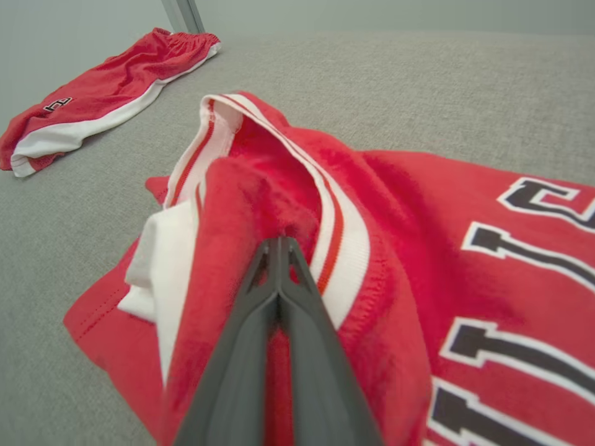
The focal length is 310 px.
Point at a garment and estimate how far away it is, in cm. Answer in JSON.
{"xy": [114, 90], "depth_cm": 35.3}
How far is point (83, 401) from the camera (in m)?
0.148
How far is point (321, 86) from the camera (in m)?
0.255
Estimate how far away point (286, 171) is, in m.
0.149
